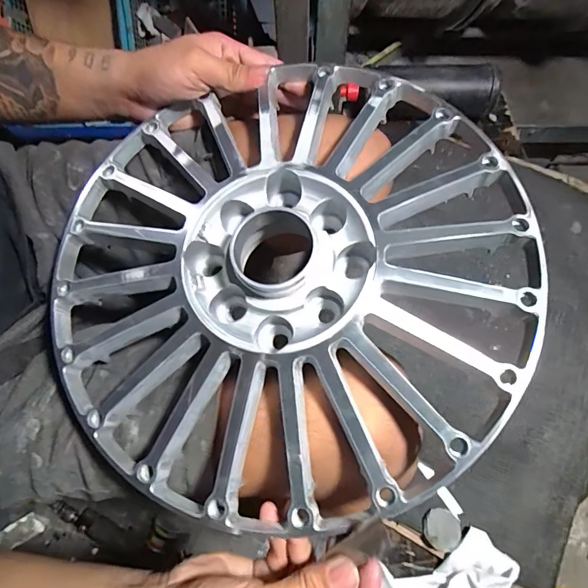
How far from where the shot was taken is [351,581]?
0.733 ft

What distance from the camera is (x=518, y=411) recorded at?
52.7cm

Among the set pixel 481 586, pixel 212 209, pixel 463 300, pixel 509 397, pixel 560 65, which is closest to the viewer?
pixel 509 397

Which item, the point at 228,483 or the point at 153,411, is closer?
the point at 228,483

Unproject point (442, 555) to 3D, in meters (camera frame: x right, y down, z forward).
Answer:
(0.195, 0.344, 0.508)

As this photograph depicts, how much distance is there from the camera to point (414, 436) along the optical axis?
0.921 ft

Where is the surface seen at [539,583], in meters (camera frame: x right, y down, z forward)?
(0.341, 0.402, 0.537)

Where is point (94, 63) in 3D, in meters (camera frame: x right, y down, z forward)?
(-0.170, -0.196, 0.330)

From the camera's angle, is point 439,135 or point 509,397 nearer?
point 509,397

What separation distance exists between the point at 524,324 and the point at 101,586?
334 mm

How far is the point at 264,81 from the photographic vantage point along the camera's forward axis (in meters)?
0.328

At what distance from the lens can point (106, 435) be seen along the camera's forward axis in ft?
0.916

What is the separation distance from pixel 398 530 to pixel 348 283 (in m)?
0.418

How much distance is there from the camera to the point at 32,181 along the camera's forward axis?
379 mm

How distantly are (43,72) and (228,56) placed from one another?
0.162 metres

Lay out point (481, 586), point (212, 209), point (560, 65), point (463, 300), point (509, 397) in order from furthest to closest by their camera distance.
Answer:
point (560, 65), point (481, 586), point (212, 209), point (463, 300), point (509, 397)

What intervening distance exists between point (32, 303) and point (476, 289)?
1.214ft

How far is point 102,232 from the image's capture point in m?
0.317

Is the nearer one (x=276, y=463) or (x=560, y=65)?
(x=276, y=463)

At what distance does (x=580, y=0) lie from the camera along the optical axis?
68.6 cm

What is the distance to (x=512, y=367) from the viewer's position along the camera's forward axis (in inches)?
9.64

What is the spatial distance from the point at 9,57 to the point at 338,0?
14.94 inches

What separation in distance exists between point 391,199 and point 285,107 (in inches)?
6.47
